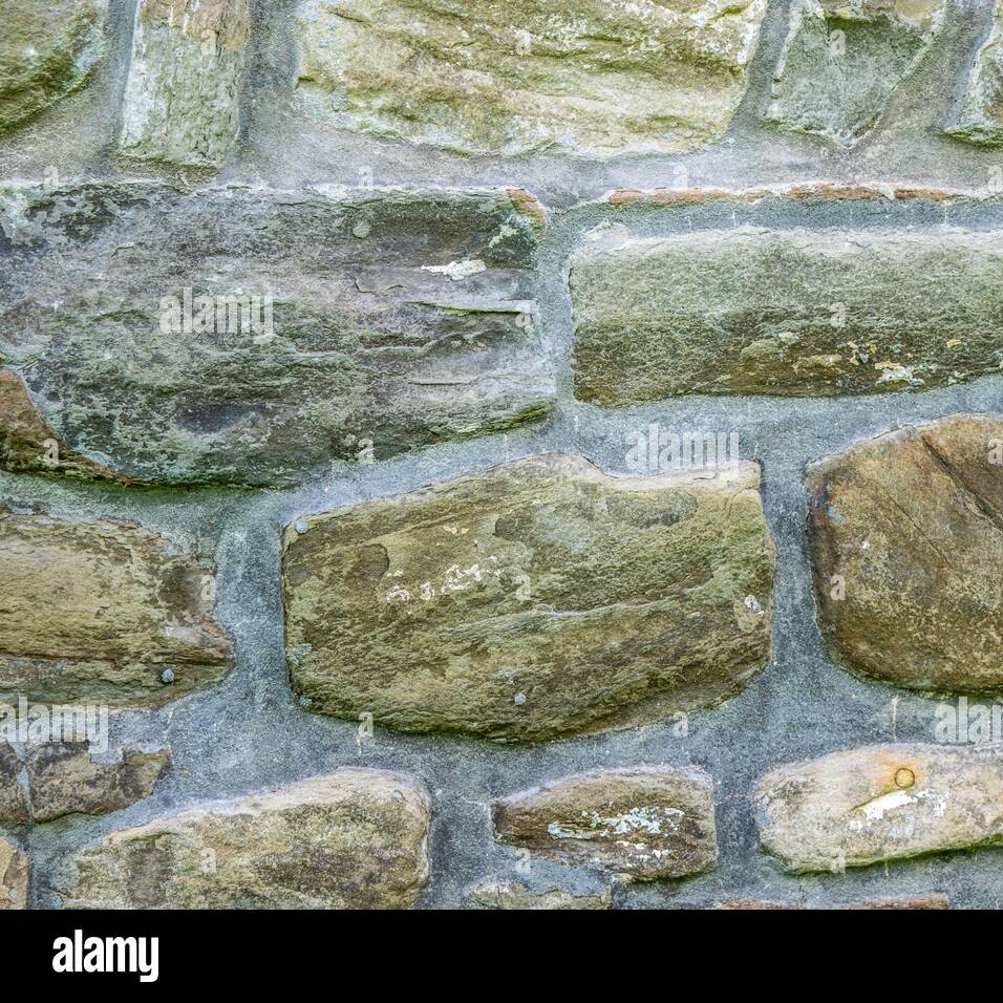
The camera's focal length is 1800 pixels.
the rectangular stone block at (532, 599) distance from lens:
4.0 feet
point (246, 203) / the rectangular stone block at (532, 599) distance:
1.1 feet
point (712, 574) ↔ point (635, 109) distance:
1.1 feet
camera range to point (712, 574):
4.1 feet
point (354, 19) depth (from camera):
3.9 feet
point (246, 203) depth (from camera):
3.9 feet
